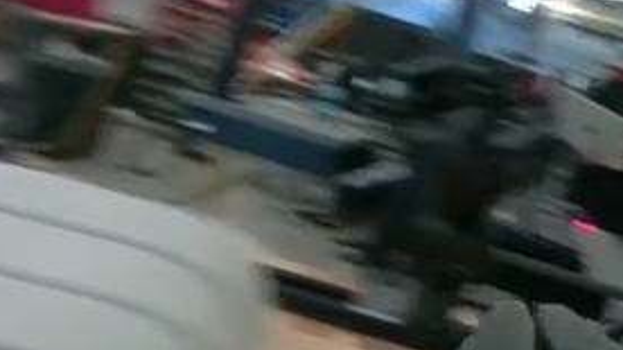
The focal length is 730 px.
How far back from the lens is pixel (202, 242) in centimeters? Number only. 21.6
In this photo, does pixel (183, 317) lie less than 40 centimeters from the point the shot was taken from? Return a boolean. True
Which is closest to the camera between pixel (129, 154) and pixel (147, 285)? pixel (147, 285)
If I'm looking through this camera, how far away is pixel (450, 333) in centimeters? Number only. 75.2
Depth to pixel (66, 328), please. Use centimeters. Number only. 16.8
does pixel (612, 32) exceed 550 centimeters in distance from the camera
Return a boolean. False
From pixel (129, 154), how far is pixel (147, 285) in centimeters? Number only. 434.9
